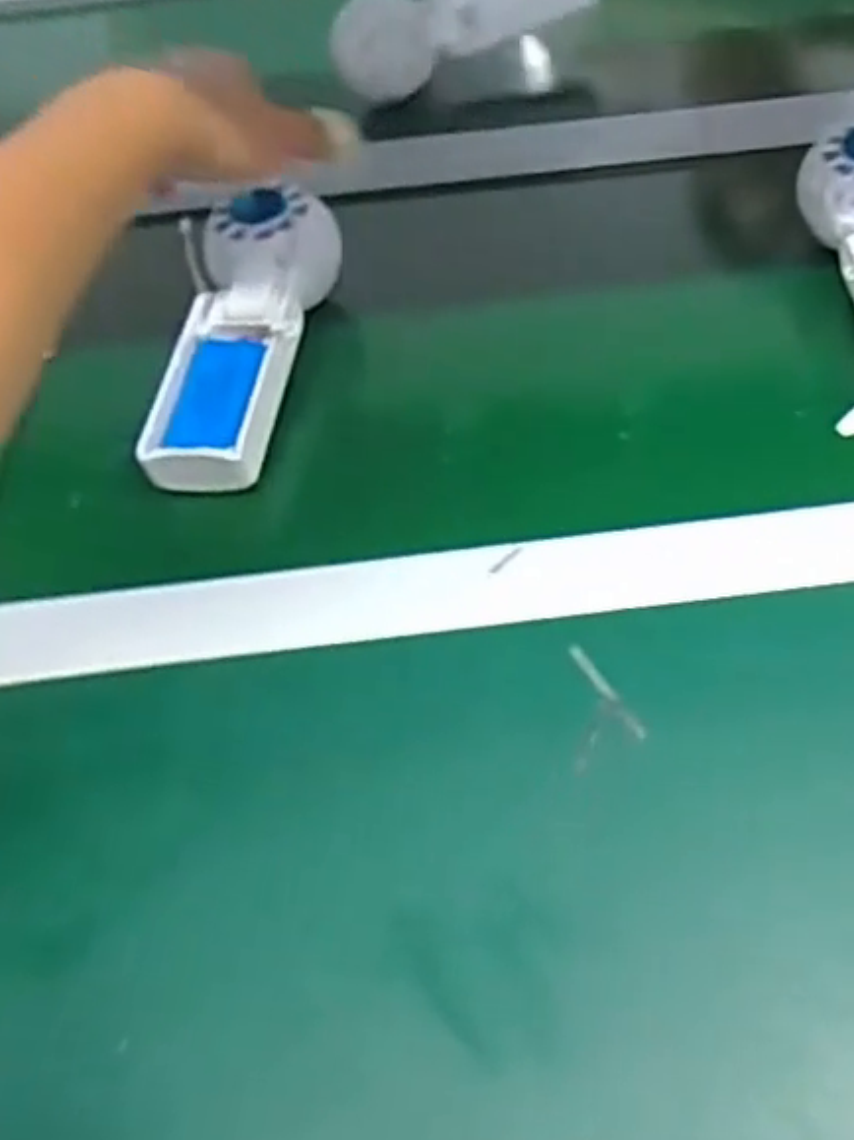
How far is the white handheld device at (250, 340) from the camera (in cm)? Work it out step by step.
Edges: (273, 186), (213, 493)
Actual span ≈ 14.5 cm
Span in pixels = √((273 − 213)² + (493 − 186)²) = 313 px
Focal length ≈ 1170 px
Distance from the camera = focal length × actual span / span in pixels = 1170 × 14.5 / 313 = 54.2 cm
